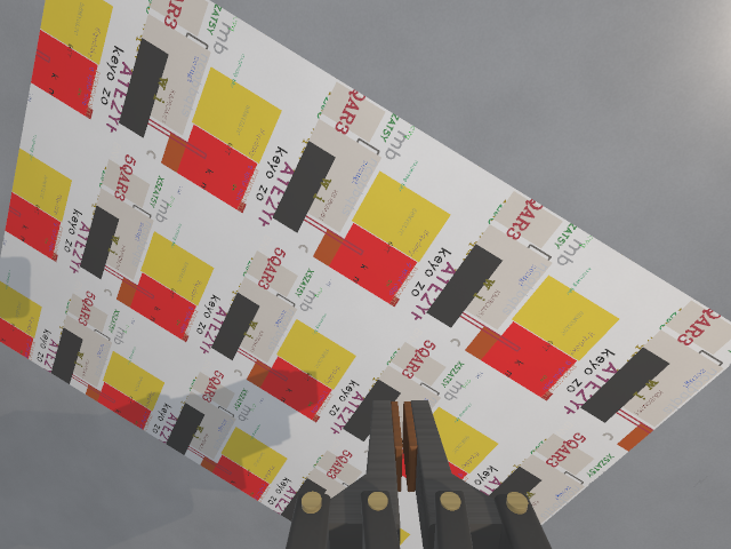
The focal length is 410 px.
- What depth does the camera see the spot at (289, 334) at?
- around 186 mm
- What depth does the camera see the spot at (724, 102) at?
- around 126 mm
- What depth does the camera see the spot at (578, 84) at?
- around 132 mm
- What depth does the camera see the spot at (400, 302) at?
- around 170 mm
- What depth does the camera see the spot at (361, 291) at?
- around 172 mm
- What depth does the camera see the spot at (199, 498) at?
- around 236 mm
- how far away is the spot at (225, 37) from the spot at (400, 302)
- around 121 mm
